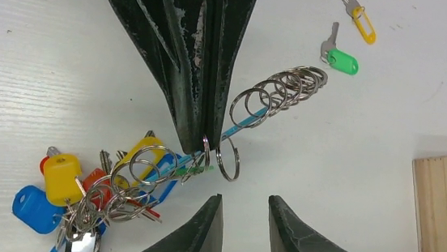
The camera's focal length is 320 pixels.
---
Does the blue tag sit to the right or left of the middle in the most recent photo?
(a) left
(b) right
(a)
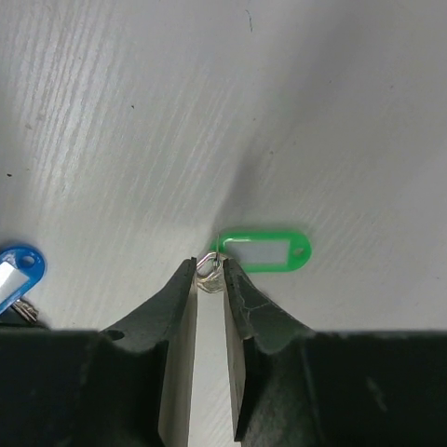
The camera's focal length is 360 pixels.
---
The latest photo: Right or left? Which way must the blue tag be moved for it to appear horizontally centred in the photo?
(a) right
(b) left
(a)
